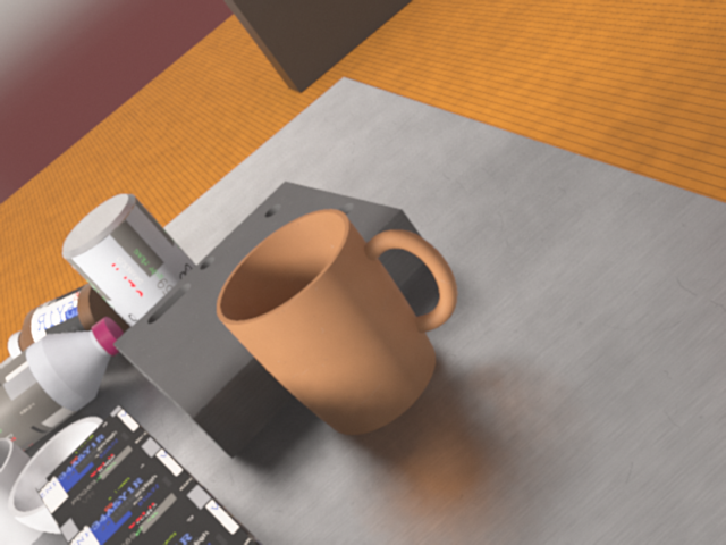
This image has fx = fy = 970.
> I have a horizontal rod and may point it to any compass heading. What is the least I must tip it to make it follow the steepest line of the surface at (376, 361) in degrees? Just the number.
86
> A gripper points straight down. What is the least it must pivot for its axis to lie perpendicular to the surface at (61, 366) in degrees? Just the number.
65
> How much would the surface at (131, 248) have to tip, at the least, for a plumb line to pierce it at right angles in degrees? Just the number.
90
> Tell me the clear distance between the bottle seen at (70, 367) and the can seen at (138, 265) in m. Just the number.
0.008
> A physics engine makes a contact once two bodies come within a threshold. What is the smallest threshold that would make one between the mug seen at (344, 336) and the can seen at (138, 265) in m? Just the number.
0.214
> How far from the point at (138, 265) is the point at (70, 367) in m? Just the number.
0.099
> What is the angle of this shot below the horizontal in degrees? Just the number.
27
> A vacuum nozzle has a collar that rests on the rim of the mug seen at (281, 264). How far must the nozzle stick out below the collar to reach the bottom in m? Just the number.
0.093
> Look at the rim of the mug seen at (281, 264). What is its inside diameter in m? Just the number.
0.085
